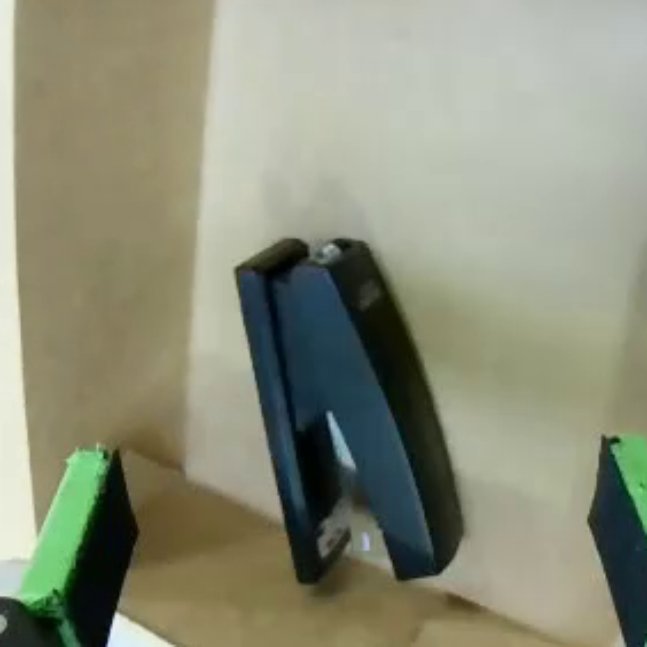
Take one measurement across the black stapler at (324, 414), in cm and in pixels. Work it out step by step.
Real size ≈ 5.4 cm
Edge pixels: (266, 427), (429, 393)
Size in pixels = √((429 - 266)² + (427 - 393)²) = 167 px
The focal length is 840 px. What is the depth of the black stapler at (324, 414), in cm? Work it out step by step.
Depth = focal length · real size / size in pixels = 840 · 5.4 / 167 = 27.2 cm
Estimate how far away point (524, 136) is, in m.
0.231
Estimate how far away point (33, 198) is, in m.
0.225
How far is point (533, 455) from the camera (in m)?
0.259
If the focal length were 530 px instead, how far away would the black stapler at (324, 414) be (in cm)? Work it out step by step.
Depth = focal length · real size / size in pixels = 530 · 5.4 / 167 = 17.1 cm
